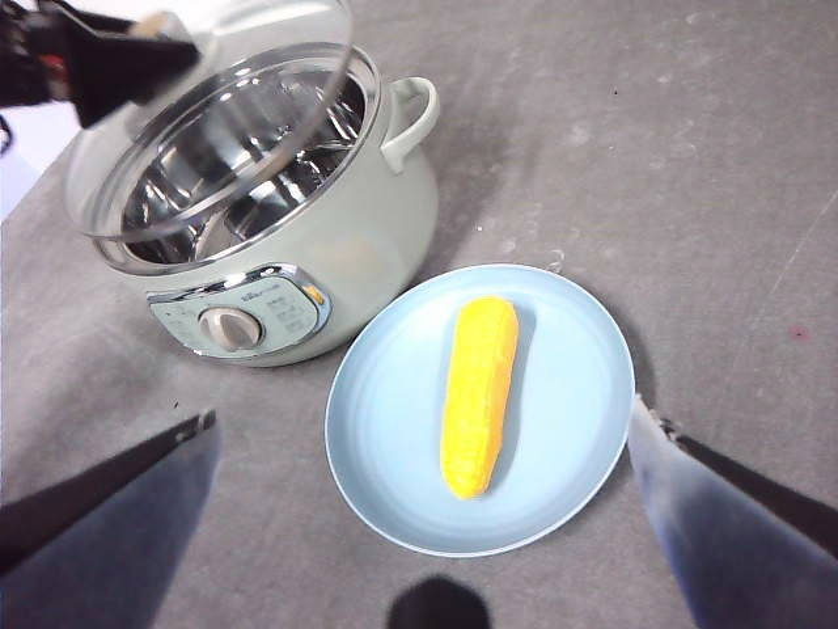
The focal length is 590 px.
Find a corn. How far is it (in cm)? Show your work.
Location: (487, 321)
Opposite edges: (461, 497), (491, 296)
Span in pixels = sqrt((491 - 461)**2 + (497 - 296)**2) = 203 px
Physical span ~ 12.8 cm
Distance from the camera = focal length * physical span / span in pixels = 590 * 12.8 / 203 = 37.2 cm
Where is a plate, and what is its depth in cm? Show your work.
Location: (571, 392)
Opposite edges: (326, 410), (629, 410)
Span in pixels = 629 - 326 = 303 px
Physical span ~ 19.3 cm
Distance from the camera = focal length * physical span / span in pixels = 590 * 19.3 / 303 = 37.6 cm
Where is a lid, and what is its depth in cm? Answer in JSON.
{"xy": [170, 157], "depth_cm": 49.1}
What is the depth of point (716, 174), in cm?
42.8
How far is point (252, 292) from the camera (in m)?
0.369
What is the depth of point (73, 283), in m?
0.649
